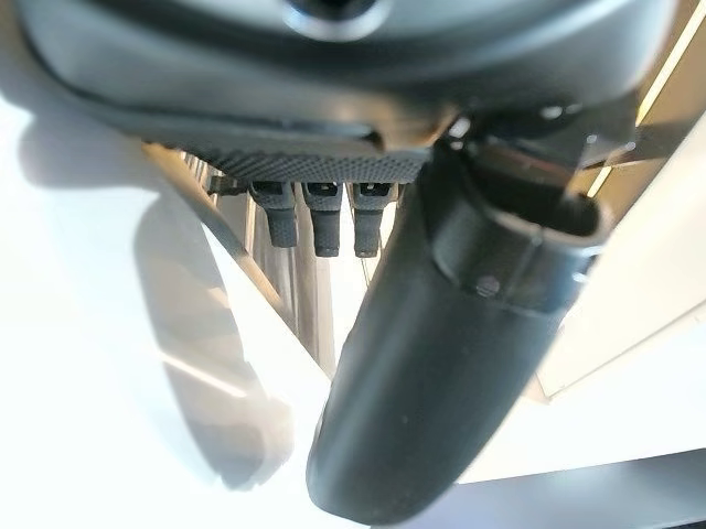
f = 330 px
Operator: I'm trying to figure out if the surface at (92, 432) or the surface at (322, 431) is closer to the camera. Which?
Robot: surface at (92, 432)
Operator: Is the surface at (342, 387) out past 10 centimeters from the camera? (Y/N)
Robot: N.
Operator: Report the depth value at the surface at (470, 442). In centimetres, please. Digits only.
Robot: 6.8
